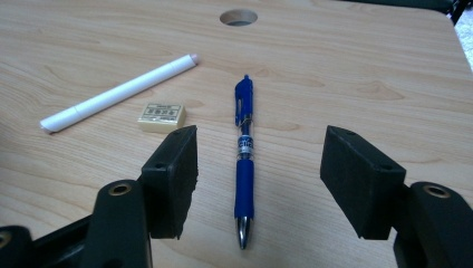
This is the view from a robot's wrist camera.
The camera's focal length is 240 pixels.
Q1. Seen from the camera, which direction should I sweep my arm to get from the eraser over to the blue pen at 243,88: left or right?
A1. Right

Q2. Which border of the image, left or right, is farther from the white pen at 52,124?
A2. Right

Q3. A curtain drawn sideways across the camera's view hides the white pen at 52,124 sooner than the eraser. Was it drawn from the right or left?
A3. Left

